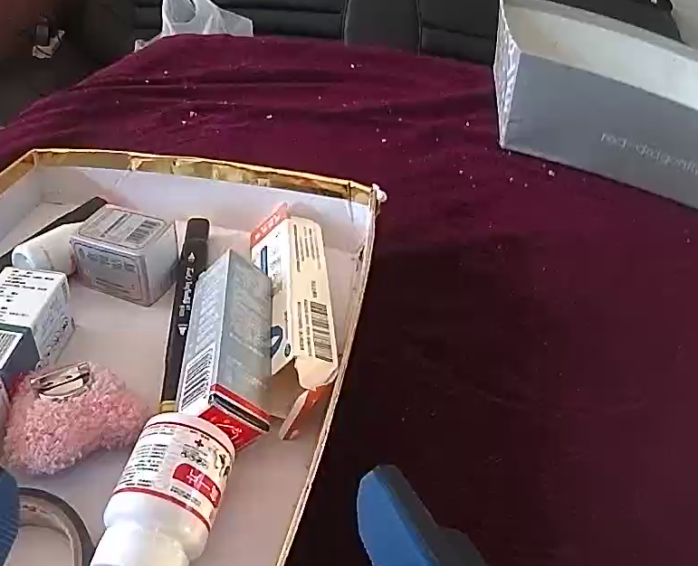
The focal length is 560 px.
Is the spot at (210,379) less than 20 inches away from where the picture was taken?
Yes
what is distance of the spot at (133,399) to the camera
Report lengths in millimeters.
The spot at (133,399) sits about 193 millimeters away.
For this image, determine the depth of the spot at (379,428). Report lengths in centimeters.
I'd estimate 23.3 centimeters.
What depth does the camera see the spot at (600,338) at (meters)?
Looks like 0.301 meters.
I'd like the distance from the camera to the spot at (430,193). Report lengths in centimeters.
Its depth is about 39.8 centimeters.
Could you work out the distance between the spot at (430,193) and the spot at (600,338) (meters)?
Looks like 0.160 meters.
